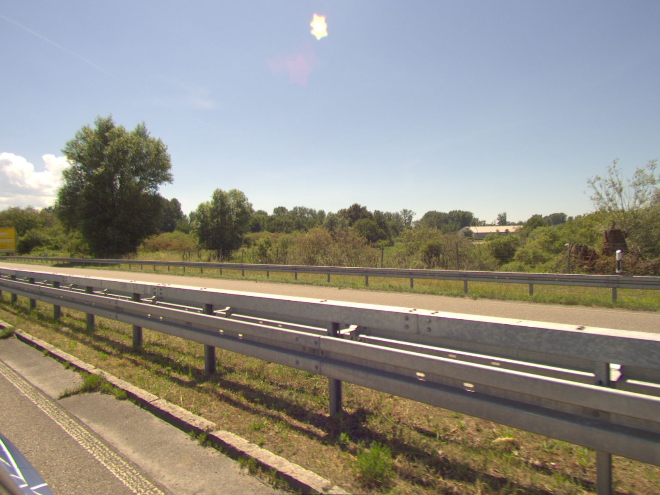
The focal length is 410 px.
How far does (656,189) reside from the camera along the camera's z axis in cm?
1967

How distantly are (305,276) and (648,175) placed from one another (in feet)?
56.3

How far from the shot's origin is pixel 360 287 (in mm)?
15592

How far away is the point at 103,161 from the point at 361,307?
4243cm

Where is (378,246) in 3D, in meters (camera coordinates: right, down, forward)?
(3.49, -0.06, 29.79)

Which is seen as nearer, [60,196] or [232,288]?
[232,288]

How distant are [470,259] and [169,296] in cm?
2158

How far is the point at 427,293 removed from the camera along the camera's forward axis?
13.5 metres

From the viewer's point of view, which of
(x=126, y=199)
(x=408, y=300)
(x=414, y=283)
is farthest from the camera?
(x=126, y=199)

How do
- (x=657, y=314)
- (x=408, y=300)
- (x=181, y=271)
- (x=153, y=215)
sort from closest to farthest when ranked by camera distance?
(x=657, y=314), (x=408, y=300), (x=181, y=271), (x=153, y=215)

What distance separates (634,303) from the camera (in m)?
9.93

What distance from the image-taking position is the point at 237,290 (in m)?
16.2

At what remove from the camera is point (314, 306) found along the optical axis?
36.1 ft

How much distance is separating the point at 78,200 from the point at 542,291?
143ft

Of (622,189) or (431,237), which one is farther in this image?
(431,237)

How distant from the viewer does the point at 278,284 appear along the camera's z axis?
18.3m

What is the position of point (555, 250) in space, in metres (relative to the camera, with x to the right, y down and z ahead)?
(16.13, 0.20, 29.37)

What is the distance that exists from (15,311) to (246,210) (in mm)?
51727

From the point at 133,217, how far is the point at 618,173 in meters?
41.3

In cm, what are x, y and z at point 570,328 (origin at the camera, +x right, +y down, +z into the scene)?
(448, 146, 765)

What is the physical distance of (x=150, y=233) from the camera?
43698 millimetres

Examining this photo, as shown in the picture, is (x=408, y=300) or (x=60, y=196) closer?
(x=408, y=300)

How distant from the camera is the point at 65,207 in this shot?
42.8 meters
